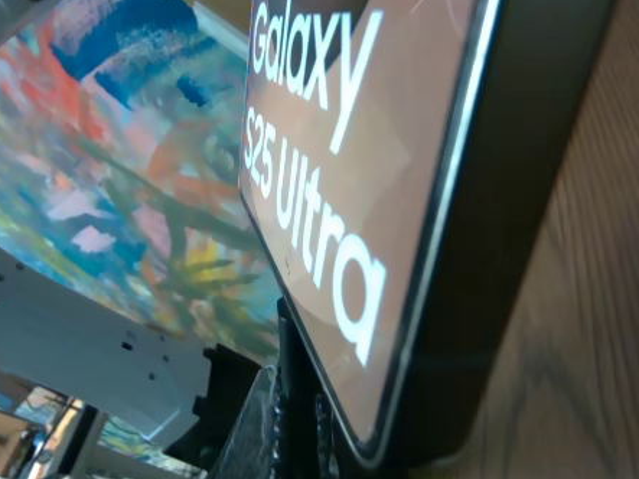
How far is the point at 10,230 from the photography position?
4.182 feet

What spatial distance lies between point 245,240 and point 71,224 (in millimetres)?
490

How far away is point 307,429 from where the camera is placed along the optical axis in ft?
0.237

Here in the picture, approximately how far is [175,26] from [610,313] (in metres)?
0.716

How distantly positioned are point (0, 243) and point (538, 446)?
150.1 cm

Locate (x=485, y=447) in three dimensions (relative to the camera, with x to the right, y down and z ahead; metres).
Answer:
(0.112, 0.141, 0.326)

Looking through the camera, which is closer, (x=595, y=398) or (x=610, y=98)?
(x=595, y=398)

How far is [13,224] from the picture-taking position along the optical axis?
1.249m

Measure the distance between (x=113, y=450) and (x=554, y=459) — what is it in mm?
1341

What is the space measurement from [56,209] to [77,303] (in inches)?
39.89

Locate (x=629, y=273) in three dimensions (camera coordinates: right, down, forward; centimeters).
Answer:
(19.5, 2.1, 30.7)

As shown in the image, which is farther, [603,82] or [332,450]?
[603,82]

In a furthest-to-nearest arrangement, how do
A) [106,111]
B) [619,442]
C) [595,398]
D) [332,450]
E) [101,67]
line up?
[106,111], [101,67], [595,398], [619,442], [332,450]

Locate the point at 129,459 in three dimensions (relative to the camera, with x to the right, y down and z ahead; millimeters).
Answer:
(-543, 627, 1306)

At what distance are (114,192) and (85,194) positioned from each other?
86 mm

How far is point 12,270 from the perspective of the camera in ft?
0.959

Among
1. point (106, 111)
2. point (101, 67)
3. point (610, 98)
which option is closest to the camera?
point (610, 98)

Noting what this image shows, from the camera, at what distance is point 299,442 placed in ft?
0.226

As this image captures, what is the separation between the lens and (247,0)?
68.2 cm

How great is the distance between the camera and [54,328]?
0.291 metres

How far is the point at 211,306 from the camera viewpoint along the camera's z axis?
1.402 m

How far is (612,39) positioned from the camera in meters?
0.423

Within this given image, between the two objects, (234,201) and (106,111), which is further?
(234,201)
